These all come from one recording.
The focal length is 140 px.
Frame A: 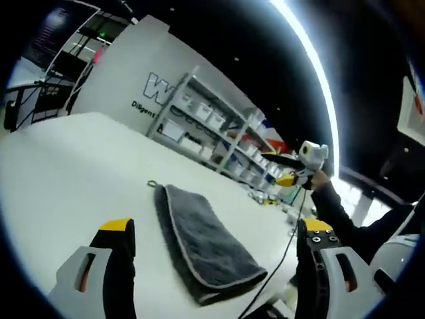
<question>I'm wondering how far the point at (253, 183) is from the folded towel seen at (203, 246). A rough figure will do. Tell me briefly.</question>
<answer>Roughly 389 centimeters in a straight line.</answer>
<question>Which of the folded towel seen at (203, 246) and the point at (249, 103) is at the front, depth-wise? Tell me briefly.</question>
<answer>The folded towel seen at (203, 246) is the nearer one.</answer>
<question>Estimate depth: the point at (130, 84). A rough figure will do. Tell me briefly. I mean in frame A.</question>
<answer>About 200 centimeters.</answer>
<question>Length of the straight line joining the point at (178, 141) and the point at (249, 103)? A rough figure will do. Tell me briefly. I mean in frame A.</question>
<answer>Around 229 centimeters, point to point.</answer>
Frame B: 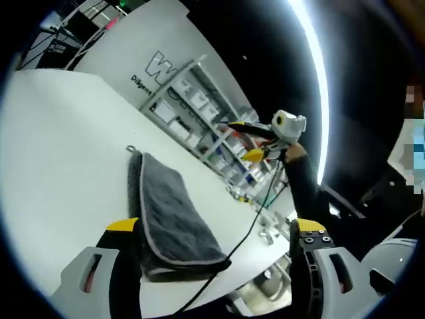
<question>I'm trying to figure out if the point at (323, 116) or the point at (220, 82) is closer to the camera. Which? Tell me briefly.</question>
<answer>Going with the point at (323, 116).</answer>
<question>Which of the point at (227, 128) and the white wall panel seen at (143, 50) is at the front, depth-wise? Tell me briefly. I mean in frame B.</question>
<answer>Looks like the white wall panel seen at (143, 50).</answer>
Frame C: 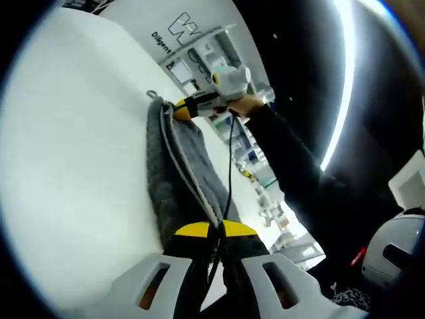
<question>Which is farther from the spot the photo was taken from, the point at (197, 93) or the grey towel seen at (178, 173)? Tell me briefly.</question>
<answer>The point at (197, 93) is farther.</answer>
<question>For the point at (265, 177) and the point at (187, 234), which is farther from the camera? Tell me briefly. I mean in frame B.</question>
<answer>I'd go with the point at (265, 177).</answer>
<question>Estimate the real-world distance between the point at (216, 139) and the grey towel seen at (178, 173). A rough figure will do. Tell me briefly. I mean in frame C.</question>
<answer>Straight line: 97 centimeters.</answer>
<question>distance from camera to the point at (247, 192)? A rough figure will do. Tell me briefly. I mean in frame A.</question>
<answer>That's 143 centimeters.</answer>
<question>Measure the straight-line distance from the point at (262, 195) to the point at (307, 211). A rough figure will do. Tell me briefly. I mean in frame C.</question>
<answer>That's roughly 93 centimeters.</answer>
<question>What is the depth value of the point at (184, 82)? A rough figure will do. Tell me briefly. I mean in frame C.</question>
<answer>222 centimeters, roughly.</answer>
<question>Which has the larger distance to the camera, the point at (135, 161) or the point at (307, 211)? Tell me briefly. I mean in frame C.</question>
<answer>The point at (307, 211).</answer>
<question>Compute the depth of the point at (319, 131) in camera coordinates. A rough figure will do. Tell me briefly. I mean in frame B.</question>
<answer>254 centimeters or so.</answer>
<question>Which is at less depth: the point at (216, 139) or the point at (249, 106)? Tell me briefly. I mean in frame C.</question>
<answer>It's the point at (249, 106).</answer>
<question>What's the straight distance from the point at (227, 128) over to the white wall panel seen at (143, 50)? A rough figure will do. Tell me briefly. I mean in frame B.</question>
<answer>Somewhere around 271 centimeters.</answer>
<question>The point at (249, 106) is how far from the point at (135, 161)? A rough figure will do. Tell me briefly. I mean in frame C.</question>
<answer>I get 29 centimeters.</answer>
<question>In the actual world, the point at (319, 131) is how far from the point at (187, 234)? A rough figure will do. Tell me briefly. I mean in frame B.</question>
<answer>Estimated: 346 centimeters.</answer>
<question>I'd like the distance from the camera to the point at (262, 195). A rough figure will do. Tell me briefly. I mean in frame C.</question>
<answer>Depth: 115 centimeters.</answer>
